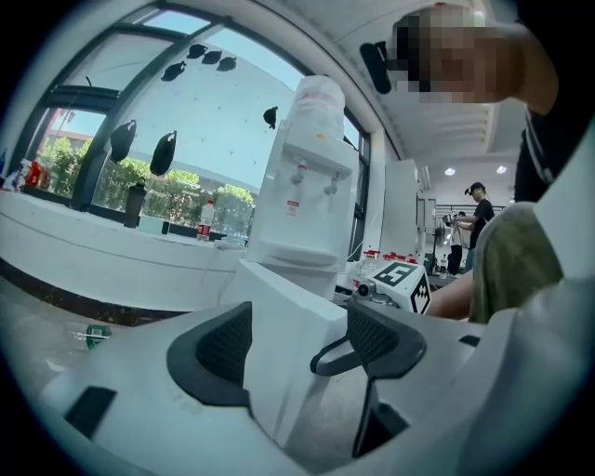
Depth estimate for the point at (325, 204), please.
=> around 43.7 centimeters
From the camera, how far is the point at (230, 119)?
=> around 77.4 centimeters
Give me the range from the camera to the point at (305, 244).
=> around 40.9 centimeters
